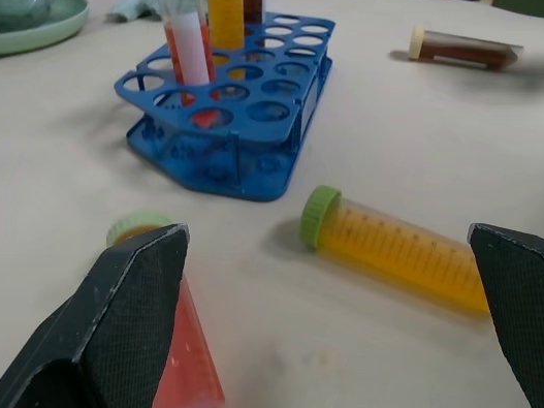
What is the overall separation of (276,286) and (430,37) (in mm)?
357

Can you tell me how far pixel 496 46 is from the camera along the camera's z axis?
0.415 metres

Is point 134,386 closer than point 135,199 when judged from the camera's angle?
Yes

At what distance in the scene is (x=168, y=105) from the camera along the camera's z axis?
0.906 feet

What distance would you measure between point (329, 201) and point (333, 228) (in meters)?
0.014

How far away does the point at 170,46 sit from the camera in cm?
27.5

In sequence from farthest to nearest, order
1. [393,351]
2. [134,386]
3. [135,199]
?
[135,199] → [393,351] → [134,386]

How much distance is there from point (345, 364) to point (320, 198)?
0.083 m

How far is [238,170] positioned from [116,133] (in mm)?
121

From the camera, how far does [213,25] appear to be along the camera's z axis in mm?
330

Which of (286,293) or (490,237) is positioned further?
(286,293)

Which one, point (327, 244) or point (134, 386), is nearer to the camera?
point (134, 386)

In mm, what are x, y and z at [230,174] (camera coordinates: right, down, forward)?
(-26, -19, 263)

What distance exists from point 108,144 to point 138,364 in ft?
0.849

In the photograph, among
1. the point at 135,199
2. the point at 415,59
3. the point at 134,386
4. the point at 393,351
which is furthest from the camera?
the point at 415,59

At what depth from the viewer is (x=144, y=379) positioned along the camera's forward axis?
2.88 inches

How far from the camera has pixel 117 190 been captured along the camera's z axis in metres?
0.259

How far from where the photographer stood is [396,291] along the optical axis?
0.650ft

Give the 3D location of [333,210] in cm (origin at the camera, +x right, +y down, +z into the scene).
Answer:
(3.3, 0.3, 21.4)

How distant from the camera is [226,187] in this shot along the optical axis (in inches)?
9.99

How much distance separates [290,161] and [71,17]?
0.363 meters

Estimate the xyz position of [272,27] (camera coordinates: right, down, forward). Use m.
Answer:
(0.000, -0.170, 0.390)

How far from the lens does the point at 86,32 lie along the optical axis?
1.637 feet
